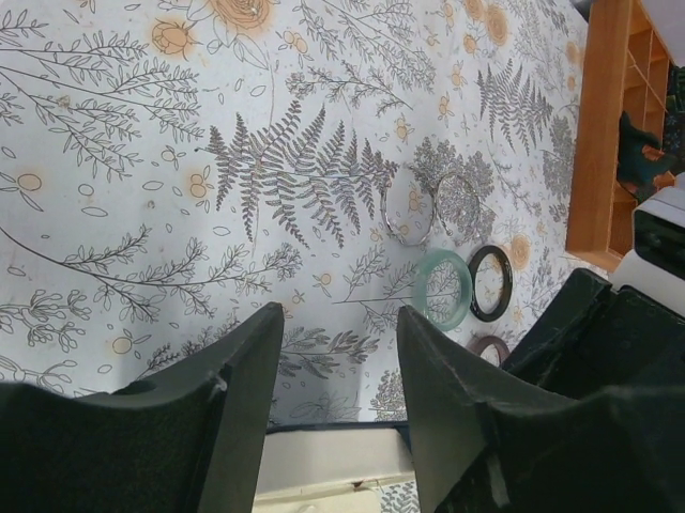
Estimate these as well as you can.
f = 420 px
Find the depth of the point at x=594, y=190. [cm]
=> 51.1
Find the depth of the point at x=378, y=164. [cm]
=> 32.4
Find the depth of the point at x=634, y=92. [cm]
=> 56.8
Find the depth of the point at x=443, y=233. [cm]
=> 37.5
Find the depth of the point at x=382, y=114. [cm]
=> 32.6
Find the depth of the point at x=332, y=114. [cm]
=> 29.5
